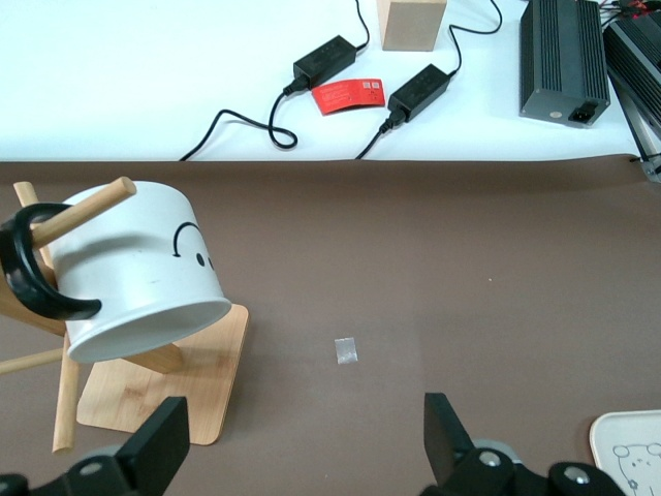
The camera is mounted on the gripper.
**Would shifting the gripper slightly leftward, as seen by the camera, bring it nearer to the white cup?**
Yes.

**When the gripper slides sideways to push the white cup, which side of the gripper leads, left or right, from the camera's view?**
Left.

